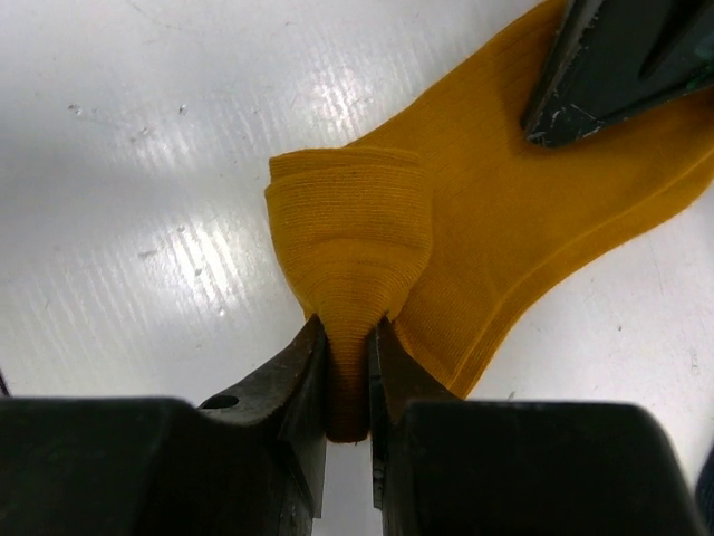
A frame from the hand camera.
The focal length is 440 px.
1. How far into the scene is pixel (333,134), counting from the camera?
about 6.3 inches
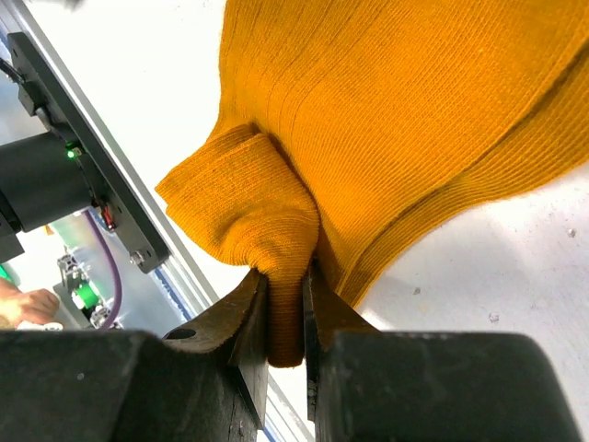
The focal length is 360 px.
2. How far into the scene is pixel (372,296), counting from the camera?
about 5.5 inches
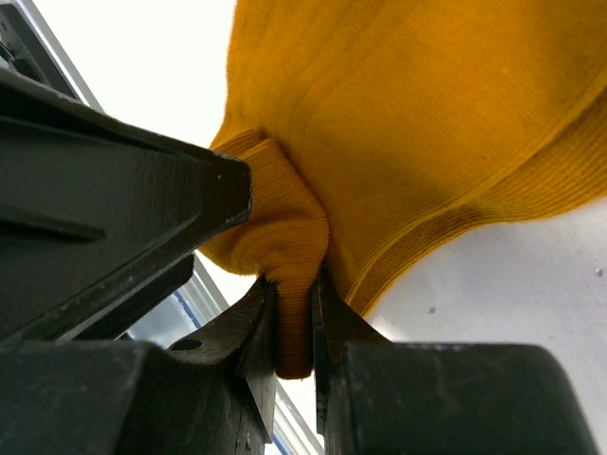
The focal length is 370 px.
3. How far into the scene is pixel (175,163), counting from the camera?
about 3.1 inches
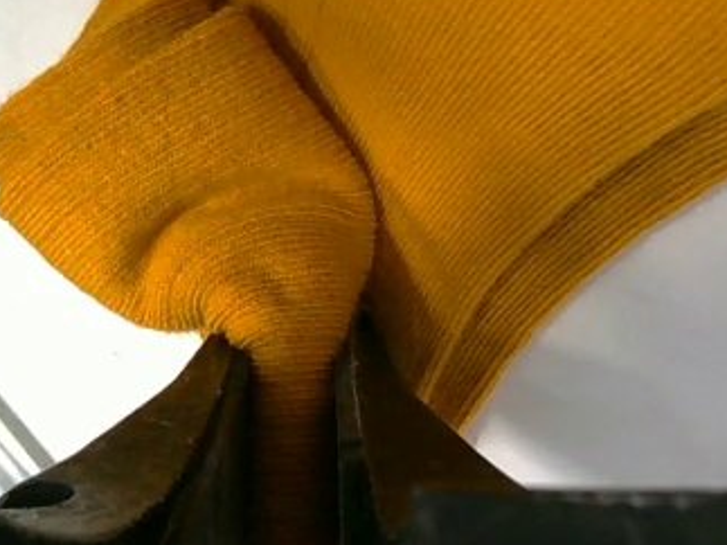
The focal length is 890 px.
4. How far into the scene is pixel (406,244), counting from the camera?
about 4.9 inches
